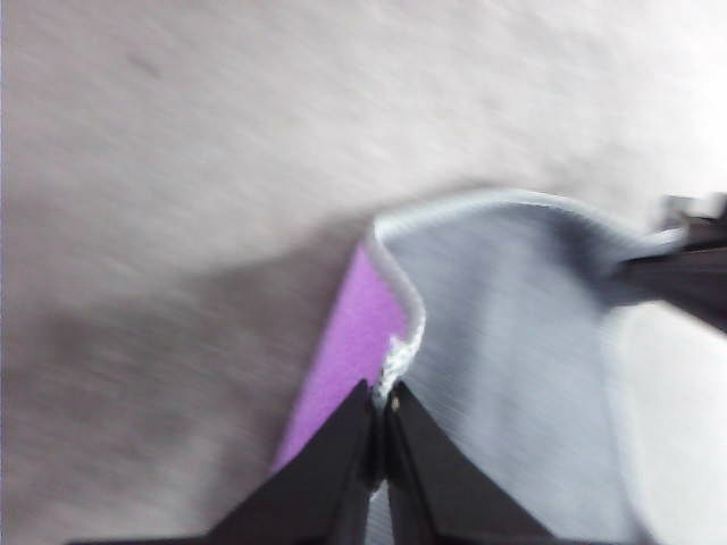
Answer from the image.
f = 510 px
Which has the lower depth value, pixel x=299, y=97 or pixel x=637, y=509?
pixel x=299, y=97
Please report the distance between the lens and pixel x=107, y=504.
10.8 cm
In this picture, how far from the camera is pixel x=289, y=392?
14.1 cm
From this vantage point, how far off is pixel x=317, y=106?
15.9 cm
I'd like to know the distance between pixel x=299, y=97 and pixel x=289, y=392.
8.6 cm
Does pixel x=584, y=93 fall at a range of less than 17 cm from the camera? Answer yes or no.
no
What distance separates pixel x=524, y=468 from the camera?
21.5 cm
